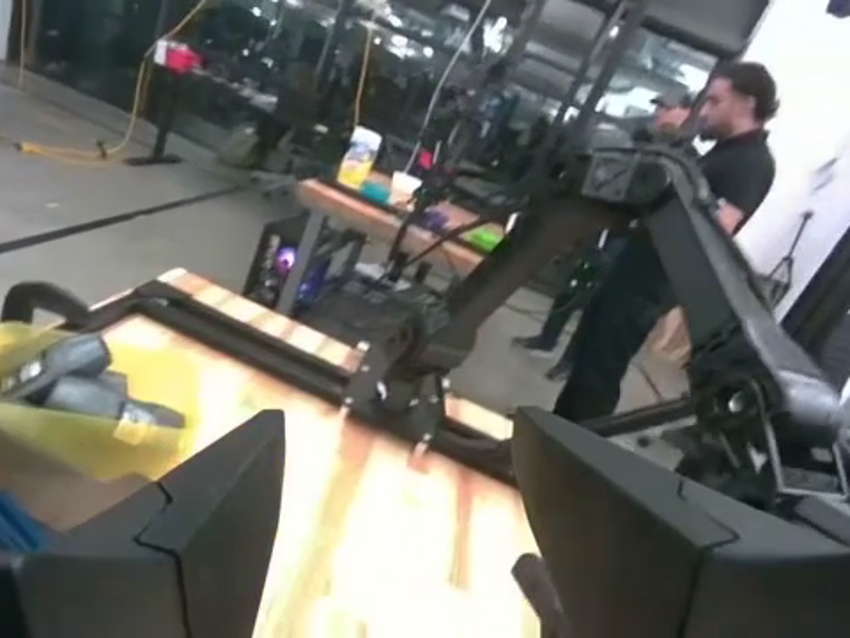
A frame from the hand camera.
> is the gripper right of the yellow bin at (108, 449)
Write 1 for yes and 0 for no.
1
